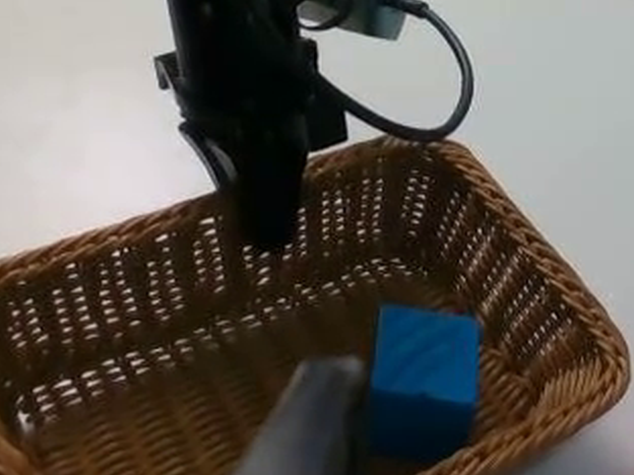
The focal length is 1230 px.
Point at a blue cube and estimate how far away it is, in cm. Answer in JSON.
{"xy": [425, 350], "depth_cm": 59.0}
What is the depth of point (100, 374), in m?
0.624
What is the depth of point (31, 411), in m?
0.602
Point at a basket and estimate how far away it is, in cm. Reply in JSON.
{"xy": [104, 366], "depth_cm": 62.7}
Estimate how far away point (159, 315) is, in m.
0.638
